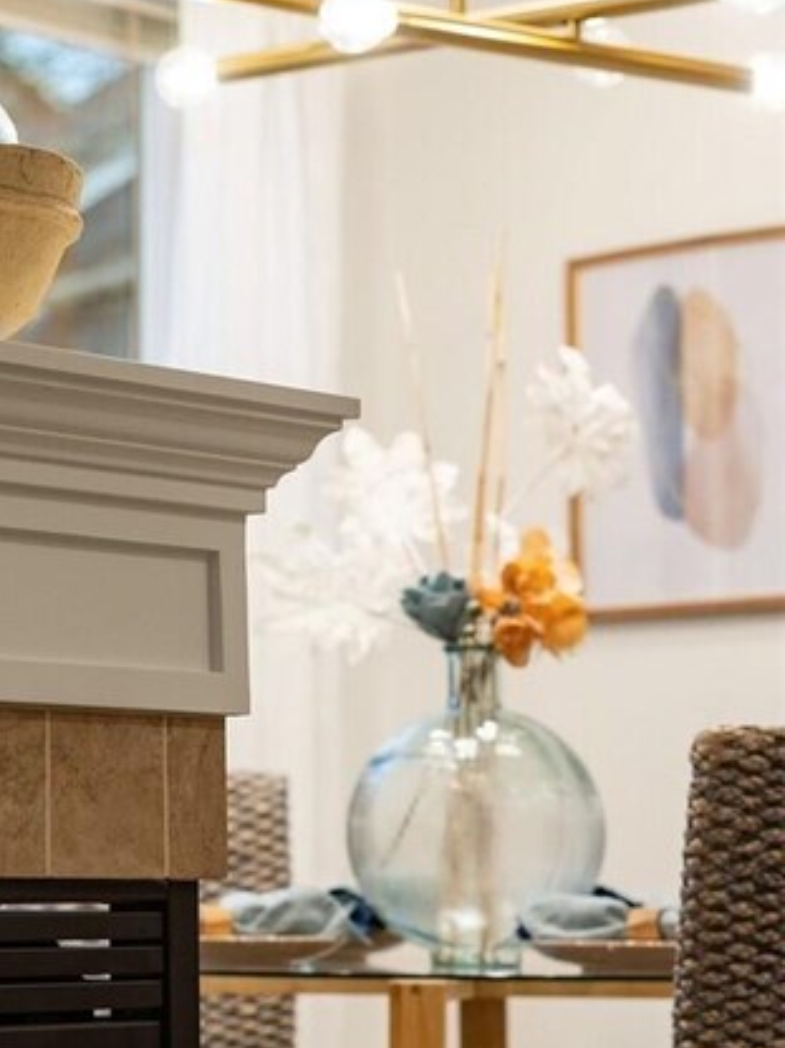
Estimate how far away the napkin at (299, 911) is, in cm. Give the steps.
Endpoints: (218, 910), (375, 914)
Real size ~ 19.9 cm
Size in pixels = sqrt((375 - 218)**2 + (914 - 910)**2) = 157 px
Focal length ~ 3100 px
Distance = focal length * real size / size in pixels = 3100 * 19.9 / 157 = 392.9 cm
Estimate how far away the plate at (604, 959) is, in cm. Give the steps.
Endpoints: (531, 949), (676, 954)
Real size ~ 17.5 cm
Size in pixels = sqrt((676 - 531)**2 + (954 - 949)**2) = 145 px
Distance = focal length * real size / size in pixels = 3100 * 17.5 / 145 = 374.1 cm
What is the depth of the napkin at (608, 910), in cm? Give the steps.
Endpoints: (521, 918), (677, 916)
Real size ~ 19.5 cm
Size in pixels = sqrt((677 - 521)**2 + (918 - 916)**2) = 156 px
Distance = focal length * real size / size in pixels = 3100 * 19.5 / 156 = 387.5 cm
